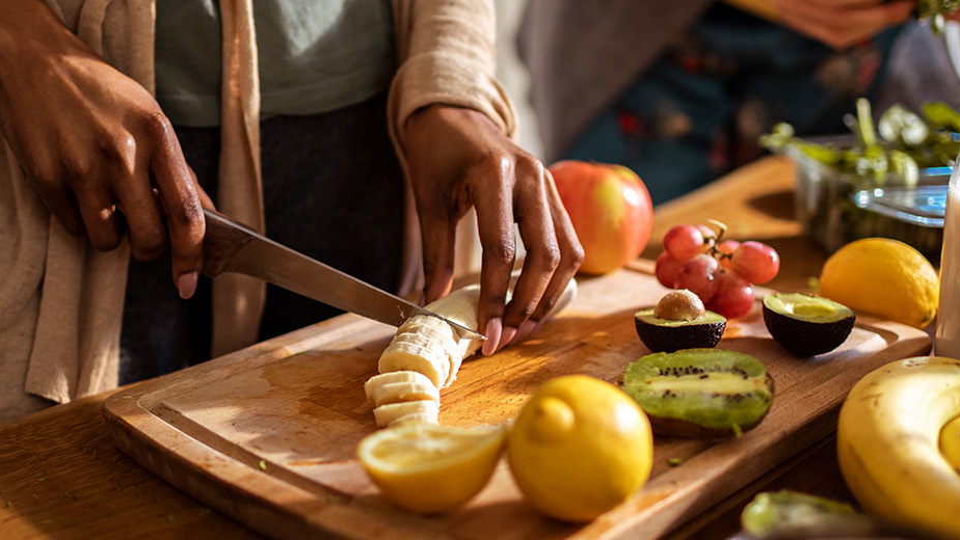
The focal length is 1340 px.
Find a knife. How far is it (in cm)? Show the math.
Position in the image: (300, 274)
Opposite edges: (205, 236), (482, 336)
Size in the image = √((482 − 205)² + (336 − 236)²) = 294 px
Real size ≈ 17.2 cm
Distance from the camera = focal length × real size ÷ size in the image = 1340 × 17.2 ÷ 294 = 78.4 cm
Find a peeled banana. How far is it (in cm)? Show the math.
Position in the image: (429, 358)
Opposite edges: (373, 406), (572, 280)
Size in the image = √((572 − 373)² + (406 − 280)²) = 236 px
Real size ≈ 12.5 cm
Distance from the camera = focal length × real size ÷ size in the image = 1340 × 12.5 ÷ 236 = 71.0 cm
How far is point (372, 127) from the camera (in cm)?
91.8
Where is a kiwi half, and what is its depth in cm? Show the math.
Position in the image: (699, 393)
Opposite edges: (620, 386), (773, 397)
Size in the image = √((773 − 620)² + (397 − 386)²) = 153 px
Real size ≈ 7.5 cm
Distance from the camera = focal length × real size ÷ size in the image = 1340 × 7.5 ÷ 153 = 65.7 cm
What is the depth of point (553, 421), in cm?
55.7
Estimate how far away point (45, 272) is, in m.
0.799
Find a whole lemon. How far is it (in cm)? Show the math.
Position in the image: (580, 448)
Opposite edges: (529, 503), (628, 396)
Size in the image = √((628 − 529)² + (503 − 396)²) = 146 px
Real size ≈ 6.1 cm
Distance from the camera = focal length × real size ÷ size in the image = 1340 × 6.1 ÷ 146 = 56.0 cm
